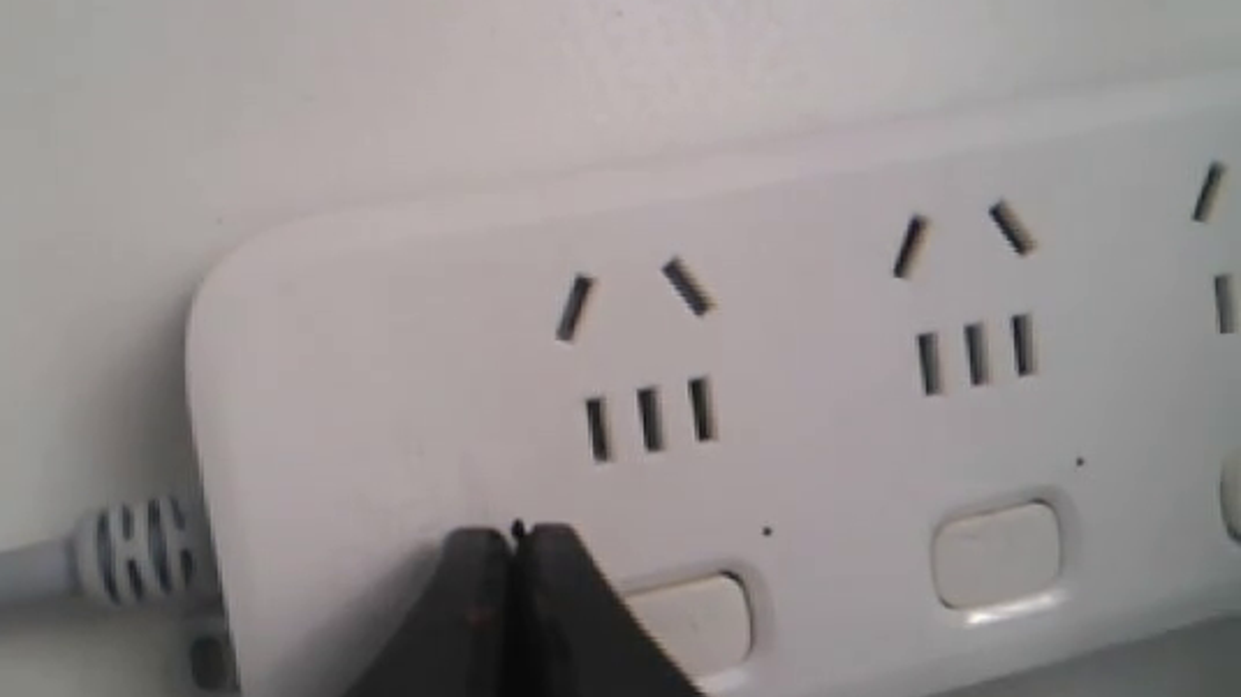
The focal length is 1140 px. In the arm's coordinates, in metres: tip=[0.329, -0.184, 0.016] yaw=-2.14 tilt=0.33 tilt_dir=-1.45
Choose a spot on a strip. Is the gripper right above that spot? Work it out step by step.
Strip: at (457, 385)
Where the gripper would land: (447, 561)
Error right in the image ~ -0.004 m
Error up in the image ~ 0.028 m
Image right, in the arm's axes = (cos(yaw), sin(yaw)) = (cos(-2.14), sin(-2.14)) = (-0.539, -0.842)
Image up, in the arm's axes = (-sin(yaw), cos(yaw)) = (0.842, -0.539)
Move = error right * image right + error up * image up = -0.004 * (-0.539, -0.842) + 0.028 * (0.842, -0.539) = (0.026, -0.012) m
Goal = tip + move = (0.329, -0.184) + (0.026, -0.012) = (0.355, -0.196) m
Length of the move = sqrt(0.026**2 + (-0.012)**2) = 0.029 m
Lined up (within 0.02 m)? 0.029 >= 0.02, so no
